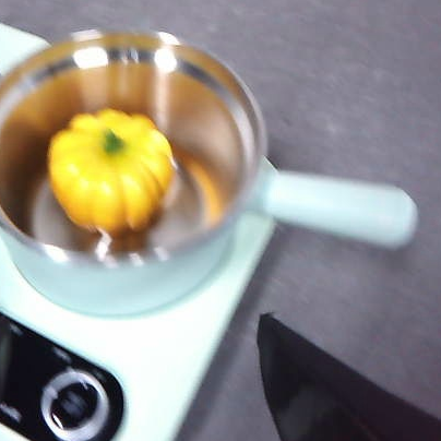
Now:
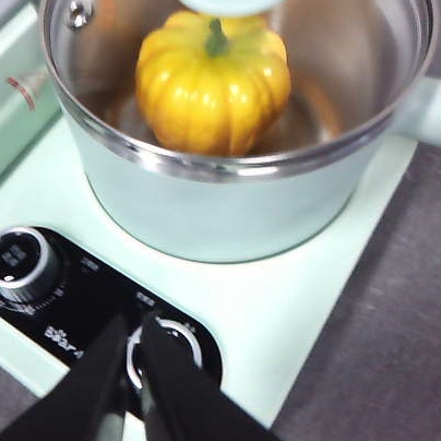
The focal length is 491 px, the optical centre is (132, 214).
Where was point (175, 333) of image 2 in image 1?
[85, 386]
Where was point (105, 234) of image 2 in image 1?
[27, 300]
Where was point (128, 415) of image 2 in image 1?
out of view
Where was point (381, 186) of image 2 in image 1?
[248, 244]
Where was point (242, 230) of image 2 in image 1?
[137, 295]
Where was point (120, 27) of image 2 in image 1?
[31, 126]
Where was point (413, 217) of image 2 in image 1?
[282, 262]
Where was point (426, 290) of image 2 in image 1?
[294, 323]
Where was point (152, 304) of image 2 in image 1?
[67, 359]
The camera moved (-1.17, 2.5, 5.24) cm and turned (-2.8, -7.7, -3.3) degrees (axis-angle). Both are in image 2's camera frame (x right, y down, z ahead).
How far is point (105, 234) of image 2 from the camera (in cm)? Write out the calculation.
Same point in image 1: (27, 300)
Lens distortion: small
Corrected for the turn = (27, 300) rotated by (2.8, 7.7, 3.3) degrees = (91, 270)
Shift in y = 270 − 234 = 36 px
Pixels from centre = 270 − 214 = 56 px
Depth = (focal length × move down − pixels from centre × move ahead) ÷ shift = (491 × 2.5 − 56 × 5.24) ÷ 36 = (1227.5 − 293.44) ÷ 36 = 934.06 ÷ 36 = 25.9 cm
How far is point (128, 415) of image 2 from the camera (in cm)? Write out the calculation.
Same point in image 1: out of view, so can't triangulate
Estimated depth ≈ 21.8 cm
